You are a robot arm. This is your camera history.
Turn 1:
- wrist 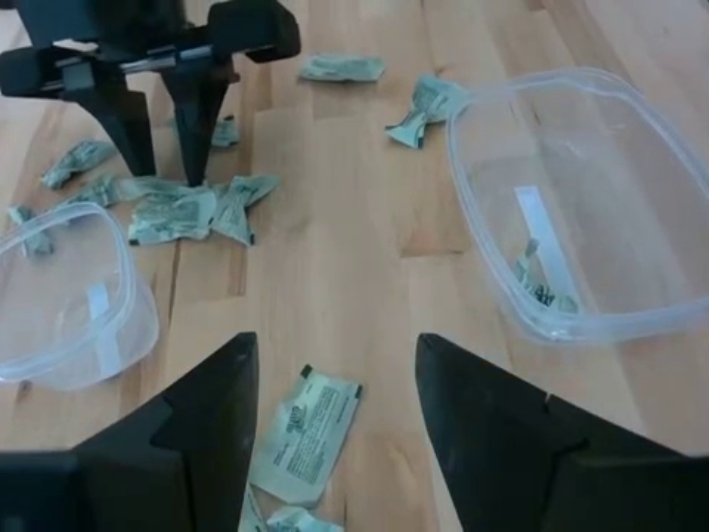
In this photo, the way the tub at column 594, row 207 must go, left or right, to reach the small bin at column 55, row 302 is left.
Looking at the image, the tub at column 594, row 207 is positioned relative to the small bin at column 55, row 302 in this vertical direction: up.
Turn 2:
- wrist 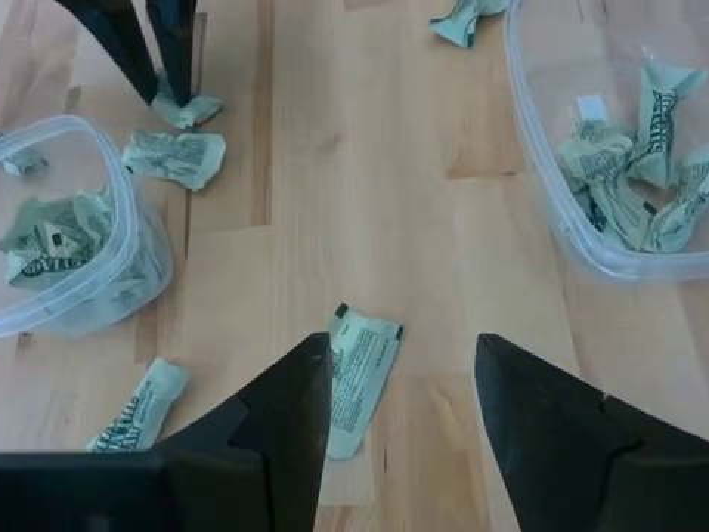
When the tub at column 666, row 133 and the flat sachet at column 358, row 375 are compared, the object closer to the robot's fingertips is the flat sachet.
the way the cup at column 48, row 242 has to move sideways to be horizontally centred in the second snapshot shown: right.
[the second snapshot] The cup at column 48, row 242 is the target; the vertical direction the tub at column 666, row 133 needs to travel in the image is down.
